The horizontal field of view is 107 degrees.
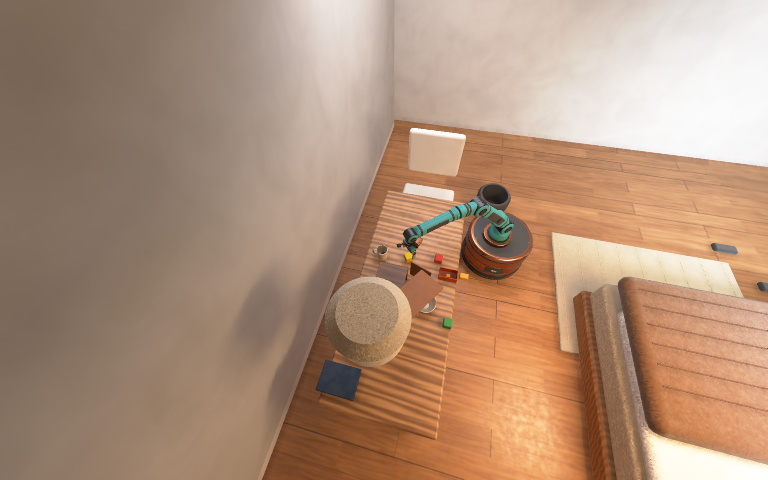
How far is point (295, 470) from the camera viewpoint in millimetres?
2119

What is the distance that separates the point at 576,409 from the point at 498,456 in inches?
29.34

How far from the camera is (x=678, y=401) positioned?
1695 mm

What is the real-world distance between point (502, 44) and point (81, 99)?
3.865m

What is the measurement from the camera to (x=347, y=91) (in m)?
2.273

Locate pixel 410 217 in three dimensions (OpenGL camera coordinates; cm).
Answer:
(22.7, 19.3, -245.5)

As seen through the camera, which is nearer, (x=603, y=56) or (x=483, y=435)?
(x=483, y=435)

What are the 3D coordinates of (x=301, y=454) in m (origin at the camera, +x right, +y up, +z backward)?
(-0.626, -1.627, -2.170)

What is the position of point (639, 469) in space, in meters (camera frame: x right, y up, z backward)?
(1.517, -1.362, -1.698)

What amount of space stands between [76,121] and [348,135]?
1.962m

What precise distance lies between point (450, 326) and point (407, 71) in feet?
11.193

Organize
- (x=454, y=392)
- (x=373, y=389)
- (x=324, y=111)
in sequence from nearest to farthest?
1. (x=373, y=389)
2. (x=324, y=111)
3. (x=454, y=392)

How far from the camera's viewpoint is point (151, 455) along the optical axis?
3.527 feet

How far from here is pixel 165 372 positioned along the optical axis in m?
1.065

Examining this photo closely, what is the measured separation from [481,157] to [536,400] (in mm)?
2915

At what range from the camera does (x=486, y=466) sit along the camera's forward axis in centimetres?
210.1

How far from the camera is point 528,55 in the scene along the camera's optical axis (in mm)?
3328

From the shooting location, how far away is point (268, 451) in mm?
2112

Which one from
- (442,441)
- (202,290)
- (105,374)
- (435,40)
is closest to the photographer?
(105,374)

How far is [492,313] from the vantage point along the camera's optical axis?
2726mm

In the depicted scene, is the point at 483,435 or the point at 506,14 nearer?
the point at 483,435

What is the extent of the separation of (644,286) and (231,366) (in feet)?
9.113

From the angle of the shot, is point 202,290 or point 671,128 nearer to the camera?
point 202,290
